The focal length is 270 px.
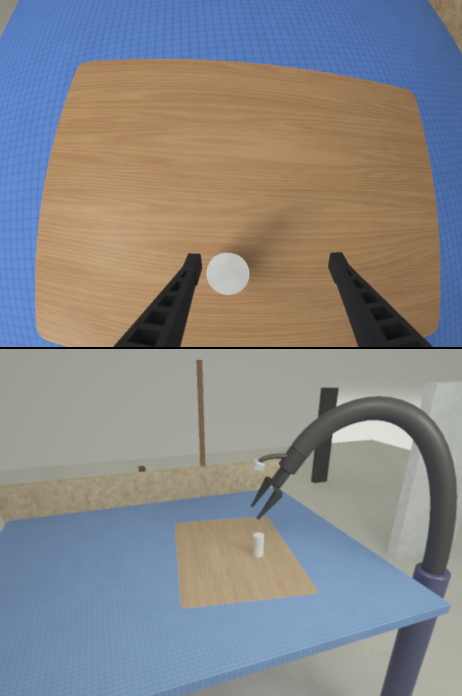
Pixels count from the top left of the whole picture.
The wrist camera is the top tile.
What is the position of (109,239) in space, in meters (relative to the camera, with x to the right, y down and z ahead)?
(-0.129, 0.069, 0.261)

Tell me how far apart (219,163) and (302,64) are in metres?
0.182

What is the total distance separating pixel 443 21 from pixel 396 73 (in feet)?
1.020

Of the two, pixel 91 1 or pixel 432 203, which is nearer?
pixel 432 203

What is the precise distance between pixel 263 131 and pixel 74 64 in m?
0.283

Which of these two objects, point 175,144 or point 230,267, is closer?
point 230,267

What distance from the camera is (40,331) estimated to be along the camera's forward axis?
0.728 feet

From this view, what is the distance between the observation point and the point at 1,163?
275 mm

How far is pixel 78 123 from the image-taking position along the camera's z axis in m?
0.295

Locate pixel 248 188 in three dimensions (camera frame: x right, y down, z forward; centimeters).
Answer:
(1.9, 1.6, 28.4)

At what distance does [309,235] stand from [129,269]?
0.627ft

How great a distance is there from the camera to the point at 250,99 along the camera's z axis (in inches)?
12.42

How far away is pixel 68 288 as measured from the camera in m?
0.241

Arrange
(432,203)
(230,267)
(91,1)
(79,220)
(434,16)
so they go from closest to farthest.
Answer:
(230,267) → (79,220) → (432,203) → (91,1) → (434,16)

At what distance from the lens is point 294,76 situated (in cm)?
33.0

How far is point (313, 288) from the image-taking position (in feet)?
0.843

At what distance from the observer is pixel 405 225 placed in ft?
0.922

